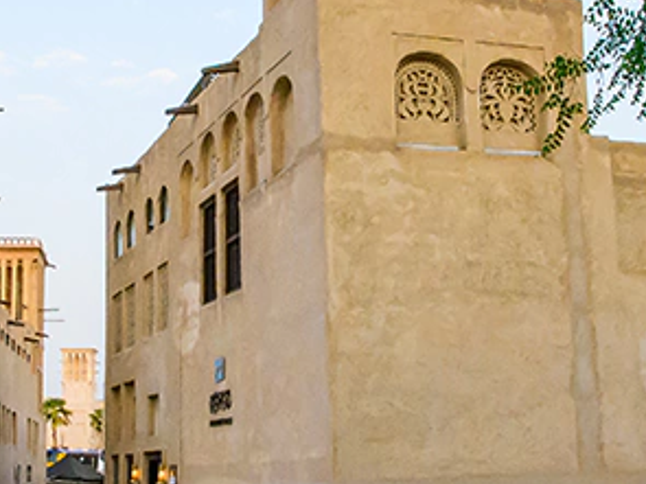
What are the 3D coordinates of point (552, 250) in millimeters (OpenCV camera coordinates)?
(3092, 109, 17221)

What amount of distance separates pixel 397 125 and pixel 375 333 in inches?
113

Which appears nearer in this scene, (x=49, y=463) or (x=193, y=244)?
(x=193, y=244)

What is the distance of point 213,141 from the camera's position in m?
22.0

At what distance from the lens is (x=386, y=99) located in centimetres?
1667

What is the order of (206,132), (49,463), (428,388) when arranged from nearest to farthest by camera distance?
1. (428,388)
2. (206,132)
3. (49,463)

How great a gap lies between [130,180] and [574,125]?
13.6 meters

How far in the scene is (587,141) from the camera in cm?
1787

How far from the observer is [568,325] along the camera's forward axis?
1706 cm

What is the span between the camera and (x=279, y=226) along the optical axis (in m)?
17.8

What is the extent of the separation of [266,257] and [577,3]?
5792 millimetres

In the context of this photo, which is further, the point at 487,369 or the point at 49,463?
the point at 49,463

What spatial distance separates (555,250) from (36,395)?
111 feet

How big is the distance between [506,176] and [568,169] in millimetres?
999

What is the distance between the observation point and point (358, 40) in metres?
16.7

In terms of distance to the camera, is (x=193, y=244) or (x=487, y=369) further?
(x=193, y=244)

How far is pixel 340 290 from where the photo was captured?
52.4ft

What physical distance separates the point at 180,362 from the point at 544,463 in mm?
8460

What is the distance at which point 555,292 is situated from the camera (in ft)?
56.1

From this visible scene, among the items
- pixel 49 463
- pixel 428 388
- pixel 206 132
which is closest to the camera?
pixel 428 388

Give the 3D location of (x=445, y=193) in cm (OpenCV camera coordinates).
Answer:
(162, -65, 1677)

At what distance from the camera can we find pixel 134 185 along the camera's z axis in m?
28.2

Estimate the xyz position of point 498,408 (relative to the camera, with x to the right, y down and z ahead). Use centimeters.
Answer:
(224, 214, 1646)
